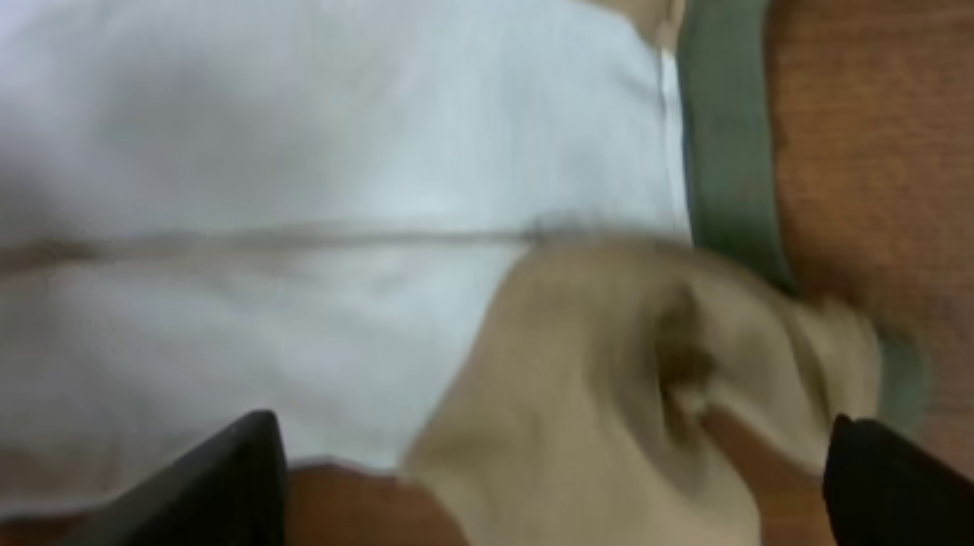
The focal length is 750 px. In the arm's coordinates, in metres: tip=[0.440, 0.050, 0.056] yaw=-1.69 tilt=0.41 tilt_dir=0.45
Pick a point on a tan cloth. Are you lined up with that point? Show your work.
Tan cloth: at (639, 336)
Spot straight below the gripper: (637, 330)
Offset right in the picture ≈ 0.000 m
Offset up in the picture ≈ -0.002 m
Picture right, in the arm's axes = (cos(yaw), sin(yaw)) = (cos(-1.69), sin(-1.69)) = (-0.119, -0.993)
Picture up, in the arm's axes = (-sin(yaw), cos(yaw)) = (0.993, -0.119)
Move = offset right * picture right + offset up * picture up = 0.000 * (-0.119, -0.993) + (-0.002) * (0.993, -0.119) = (-0.002, 0.000) m
Target = tip + move = (0.440, 0.050) + (-0.002, 0.000) = (0.438, 0.050) m
Distance to move = sqrt((-0.002)^2 + 0.000^2) = 0.002 m
Lined up (within 0.02 m)? 0.002 < 0.02, so yes
